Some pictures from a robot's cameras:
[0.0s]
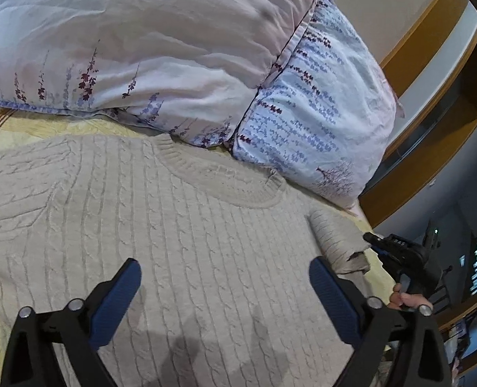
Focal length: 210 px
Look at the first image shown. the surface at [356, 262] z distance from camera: 324 millimetres
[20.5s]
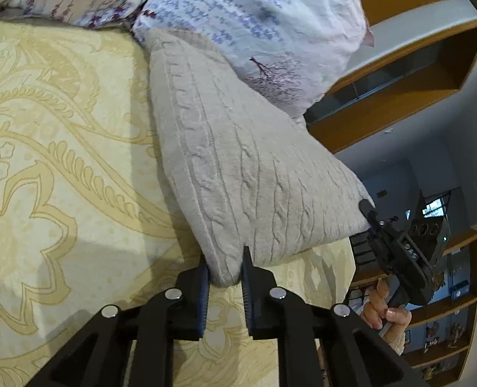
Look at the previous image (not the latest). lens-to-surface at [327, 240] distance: 307 millimetres
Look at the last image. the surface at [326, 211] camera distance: 183 millimetres
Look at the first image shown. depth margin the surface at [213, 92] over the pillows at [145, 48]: 74 millimetres
